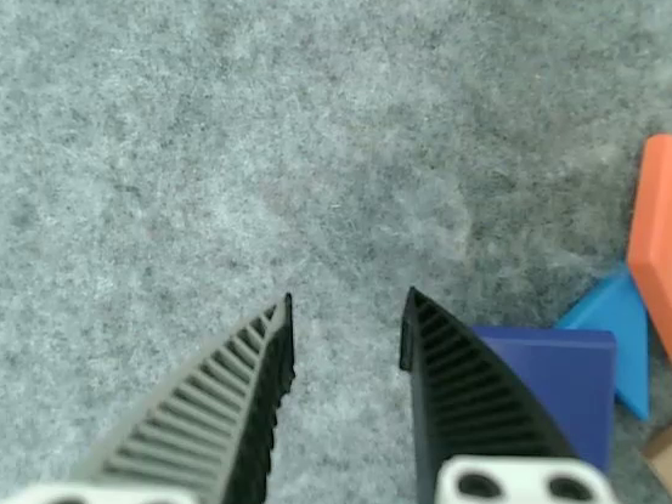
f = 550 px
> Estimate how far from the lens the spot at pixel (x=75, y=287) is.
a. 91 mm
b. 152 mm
b. 152 mm
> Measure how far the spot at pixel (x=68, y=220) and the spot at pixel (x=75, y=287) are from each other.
18 mm
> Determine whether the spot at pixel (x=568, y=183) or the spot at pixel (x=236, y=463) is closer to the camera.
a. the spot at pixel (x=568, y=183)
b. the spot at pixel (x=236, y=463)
b. the spot at pixel (x=236, y=463)
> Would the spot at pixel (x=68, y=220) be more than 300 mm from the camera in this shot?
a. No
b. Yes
a. No
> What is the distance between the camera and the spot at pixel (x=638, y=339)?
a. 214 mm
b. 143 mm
b. 143 mm
